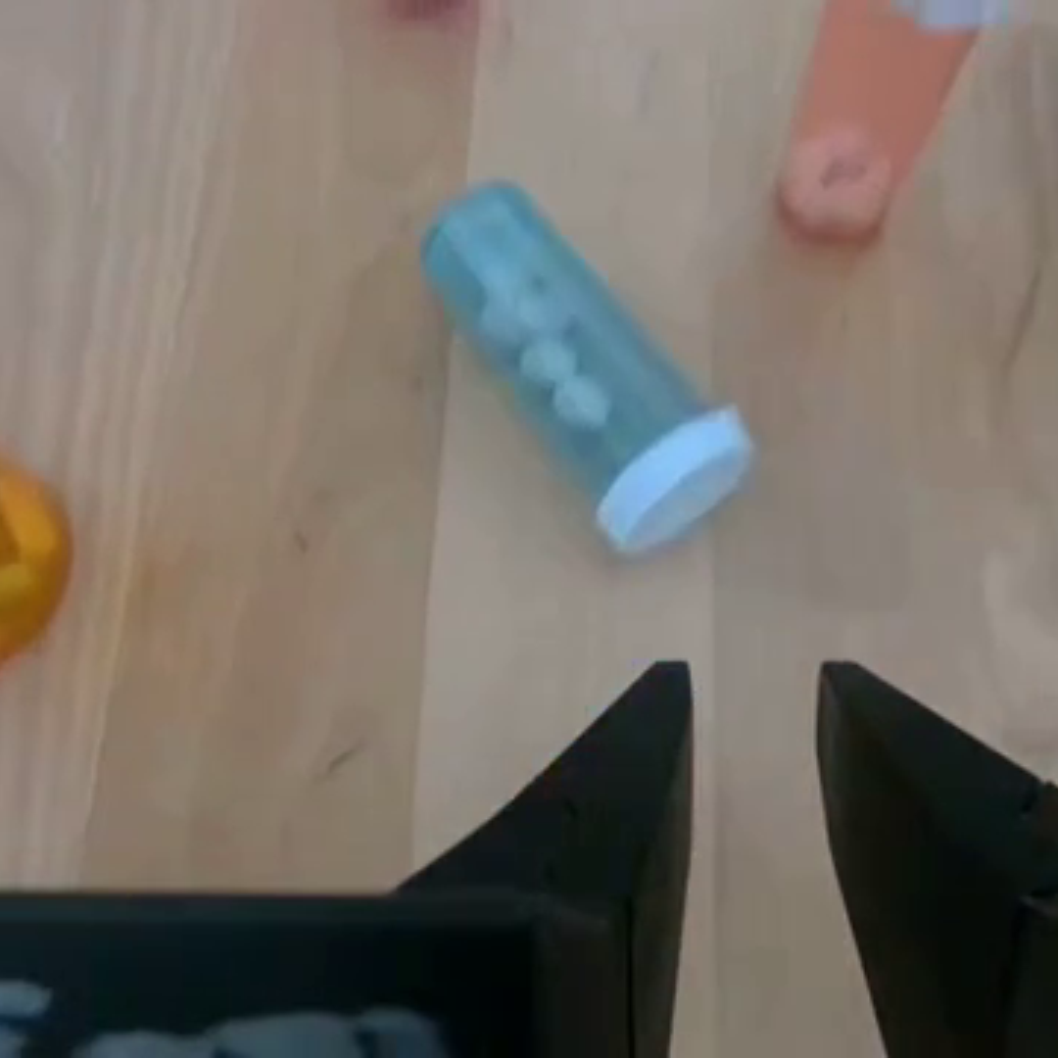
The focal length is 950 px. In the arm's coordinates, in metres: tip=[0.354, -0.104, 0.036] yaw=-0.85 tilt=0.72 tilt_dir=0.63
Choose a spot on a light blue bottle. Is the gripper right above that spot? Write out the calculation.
Light blue bottle: at (650, 451)
Going straight down, the gripper lands at: (704, 750)
Gap right in the picture ~ -0.010 m
Gap up in the picture ~ 0.039 m
Picture right, in the arm's axes = (cos(yaw), sin(yaw)) = (cos(-0.85), sin(-0.85)) = (0.660, -0.751)
Picture up, in the arm's axes = (-sin(yaw), cos(yaw)) = (0.751, 0.660)
Move = gap right * picture right + gap up * picture up = -0.010 * (0.660, -0.751) + 0.039 * (0.751, 0.660) = (0.023, 0.033) m
Target = tip + move = (0.354, -0.104) + (0.023, 0.033) = (0.377, -0.071) m
Length of the move = sqrt(0.023**2 + 0.033**2) = 0.040 m
Lined up (within 0.02 m)? 0.040 >= 0.02, so no
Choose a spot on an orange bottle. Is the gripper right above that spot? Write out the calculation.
Orange bottle: at (894, 45)
Going straight down, the gripper lands at: (704, 750)
Gap right in the picture ~ 0.023 m
Gap up in the picture ~ 0.093 m
Picture right, in the arm's axes = (cos(yaw), sin(yaw)) = (cos(-0.85), sin(-0.85)) = (0.660, -0.751)
Picture up, in the arm's axes = (-sin(yaw), cos(yaw)) = (0.751, 0.660)
Move = gap right * picture right + gap up * picture up = 0.023 * (0.660, -0.751) + 0.093 * (0.751, 0.660) = (0.085, 0.044) m
Target = tip + move = (0.354, -0.104) + (0.085, 0.044) = (0.439, -0.060) m
Length of the move = sqrt(0.085**2 + 0.044**2) = 0.096 m
Lined up (within 0.02 m)? 0.096 >= 0.02, so no
